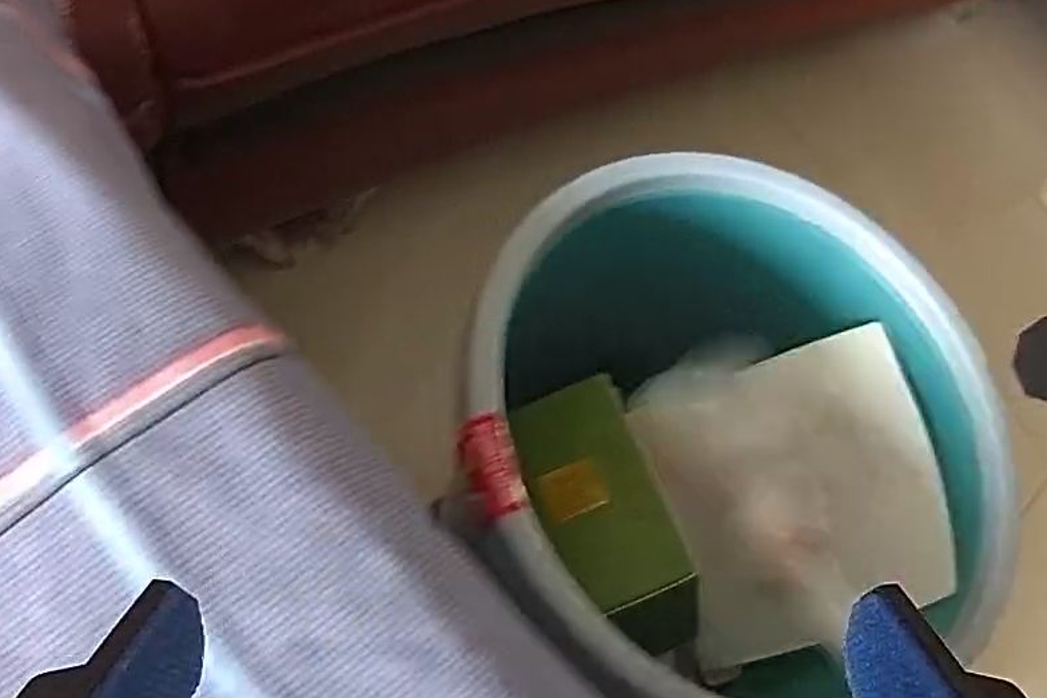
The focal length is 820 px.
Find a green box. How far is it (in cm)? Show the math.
Position in the image: (582, 463)
Edge pixels: (551, 393), (664, 653)
Span in the image = √((664 - 551)² + (653 - 393)²) = 283 px
Physical span ≈ 11.6 cm
Depth = focal length · physical span / span in the image = 820 · 11.6 / 283 = 33.6 cm
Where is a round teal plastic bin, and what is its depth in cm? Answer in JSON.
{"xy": [649, 259], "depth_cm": 35.4}
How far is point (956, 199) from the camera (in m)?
1.076
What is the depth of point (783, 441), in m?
0.345
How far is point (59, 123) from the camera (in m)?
0.190
